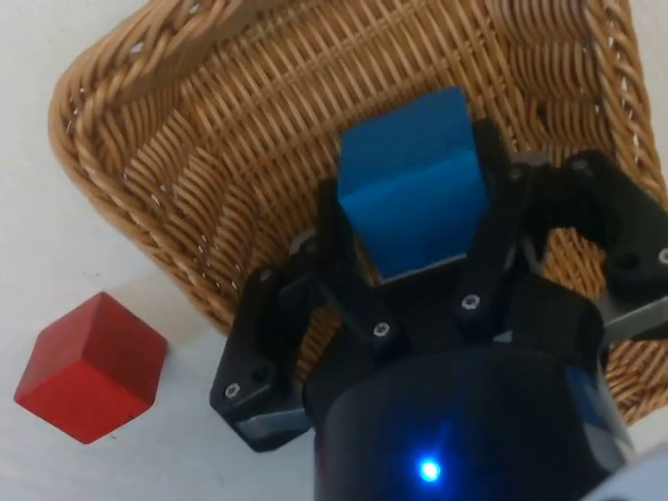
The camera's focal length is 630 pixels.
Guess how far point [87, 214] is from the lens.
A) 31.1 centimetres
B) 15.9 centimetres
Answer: A
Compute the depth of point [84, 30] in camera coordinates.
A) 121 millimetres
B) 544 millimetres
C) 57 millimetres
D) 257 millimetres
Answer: D
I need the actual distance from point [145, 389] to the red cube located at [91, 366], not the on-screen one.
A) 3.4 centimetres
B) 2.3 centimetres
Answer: A
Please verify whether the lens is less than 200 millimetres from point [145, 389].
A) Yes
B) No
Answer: B
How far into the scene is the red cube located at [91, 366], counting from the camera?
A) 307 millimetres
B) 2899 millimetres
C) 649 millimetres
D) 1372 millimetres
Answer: A
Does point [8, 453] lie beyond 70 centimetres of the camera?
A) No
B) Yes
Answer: A
